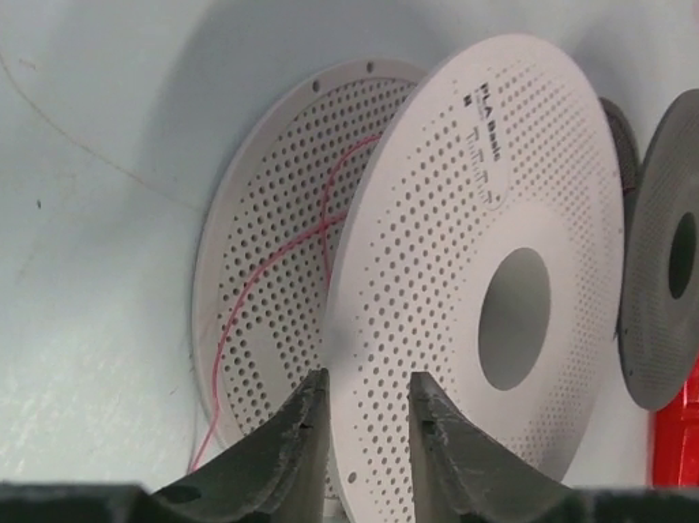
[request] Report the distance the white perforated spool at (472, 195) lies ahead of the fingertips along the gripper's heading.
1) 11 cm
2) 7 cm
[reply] 2)
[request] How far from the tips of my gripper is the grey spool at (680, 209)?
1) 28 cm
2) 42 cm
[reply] 1)
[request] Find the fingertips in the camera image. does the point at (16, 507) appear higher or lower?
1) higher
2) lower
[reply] 2)
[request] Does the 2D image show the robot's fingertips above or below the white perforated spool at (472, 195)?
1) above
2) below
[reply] 2)
